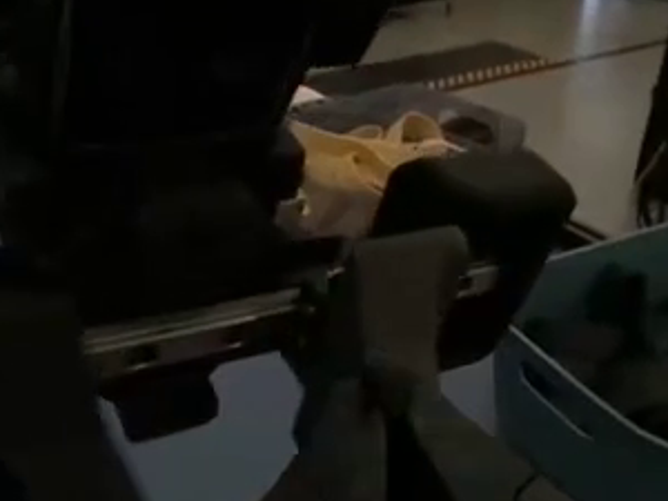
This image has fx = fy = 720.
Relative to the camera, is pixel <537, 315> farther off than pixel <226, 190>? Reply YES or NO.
YES.
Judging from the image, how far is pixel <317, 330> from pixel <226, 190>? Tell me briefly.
Straight line: 3.5 centimetres.
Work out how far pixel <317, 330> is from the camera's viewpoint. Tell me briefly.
About 15.1 centimetres.
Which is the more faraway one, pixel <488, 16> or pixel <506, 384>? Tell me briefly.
pixel <488, 16>
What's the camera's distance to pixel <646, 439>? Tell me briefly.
About 27.3 centimetres.
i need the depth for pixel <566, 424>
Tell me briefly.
It's about 31.2 centimetres away.
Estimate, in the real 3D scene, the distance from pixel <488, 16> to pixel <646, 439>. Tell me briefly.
roughly 472.9 centimetres
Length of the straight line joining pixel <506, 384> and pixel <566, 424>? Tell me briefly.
I'd say 4.1 centimetres.
